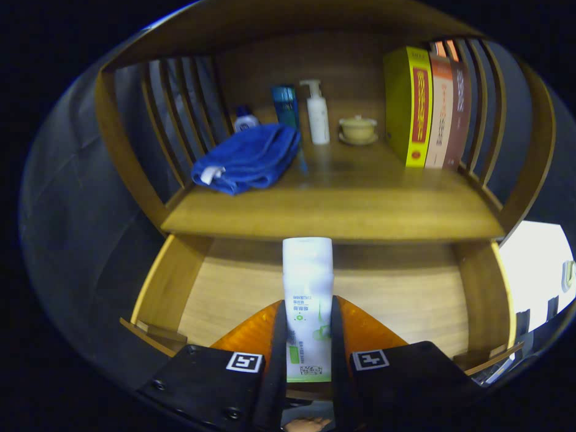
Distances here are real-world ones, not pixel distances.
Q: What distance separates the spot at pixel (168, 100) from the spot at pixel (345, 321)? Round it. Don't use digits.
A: eighteen inches
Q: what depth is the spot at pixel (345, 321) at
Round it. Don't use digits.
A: four inches
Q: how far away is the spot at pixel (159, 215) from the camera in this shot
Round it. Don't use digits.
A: twelve inches
